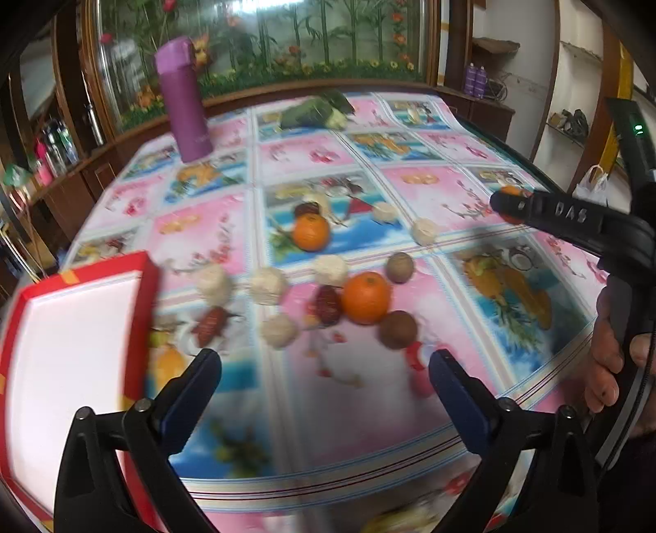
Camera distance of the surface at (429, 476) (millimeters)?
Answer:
98 mm
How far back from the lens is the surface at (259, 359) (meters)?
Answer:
0.152 m
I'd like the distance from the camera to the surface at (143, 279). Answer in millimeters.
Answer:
164 mm
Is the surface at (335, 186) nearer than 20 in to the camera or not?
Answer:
yep
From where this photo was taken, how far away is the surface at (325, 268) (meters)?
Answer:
0.177 m
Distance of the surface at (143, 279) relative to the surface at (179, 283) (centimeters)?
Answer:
3.6 cm
